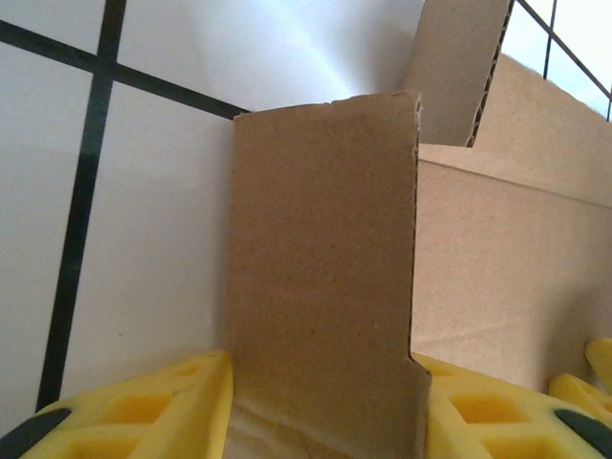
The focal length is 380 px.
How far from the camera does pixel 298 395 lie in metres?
0.081

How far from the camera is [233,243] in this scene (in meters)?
0.092

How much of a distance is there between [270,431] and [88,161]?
2.84 inches

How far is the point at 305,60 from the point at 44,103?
6.8 cm

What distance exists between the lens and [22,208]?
74 mm

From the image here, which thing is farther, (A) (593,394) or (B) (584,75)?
(B) (584,75)

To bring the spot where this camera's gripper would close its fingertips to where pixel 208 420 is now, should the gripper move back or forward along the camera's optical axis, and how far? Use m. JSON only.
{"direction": "back", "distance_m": 0.020}

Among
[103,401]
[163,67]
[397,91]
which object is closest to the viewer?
[103,401]

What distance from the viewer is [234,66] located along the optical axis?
0.322 feet

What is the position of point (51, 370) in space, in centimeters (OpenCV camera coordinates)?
(-5.3, 2.9, 7.9)

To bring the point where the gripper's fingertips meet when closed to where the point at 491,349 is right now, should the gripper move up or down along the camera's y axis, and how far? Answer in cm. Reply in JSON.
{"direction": "down", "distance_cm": 2.3}

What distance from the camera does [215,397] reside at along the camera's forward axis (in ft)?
0.258

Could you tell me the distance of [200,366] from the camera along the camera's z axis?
0.266ft

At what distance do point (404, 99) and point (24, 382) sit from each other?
3.63 inches

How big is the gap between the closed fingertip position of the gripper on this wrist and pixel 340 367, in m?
0.021

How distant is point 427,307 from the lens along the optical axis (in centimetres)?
15.2

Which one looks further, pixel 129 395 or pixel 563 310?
pixel 563 310

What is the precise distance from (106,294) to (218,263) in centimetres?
2.7

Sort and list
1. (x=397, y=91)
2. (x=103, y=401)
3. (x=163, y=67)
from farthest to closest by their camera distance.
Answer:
(x=397, y=91) > (x=163, y=67) > (x=103, y=401)

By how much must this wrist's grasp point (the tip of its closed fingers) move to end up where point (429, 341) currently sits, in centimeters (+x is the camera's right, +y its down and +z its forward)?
(5.0, 1.1, 6.0)

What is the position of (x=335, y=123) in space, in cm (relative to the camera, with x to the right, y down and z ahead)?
(0.6, -2.1, 7.3)

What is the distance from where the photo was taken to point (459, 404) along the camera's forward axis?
0.232ft

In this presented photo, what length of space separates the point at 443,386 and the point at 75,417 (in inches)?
2.58

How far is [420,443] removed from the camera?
0.231ft

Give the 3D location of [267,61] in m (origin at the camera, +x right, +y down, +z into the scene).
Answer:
(-0.010, -0.047, 0.103)

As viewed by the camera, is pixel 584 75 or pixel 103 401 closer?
pixel 103 401
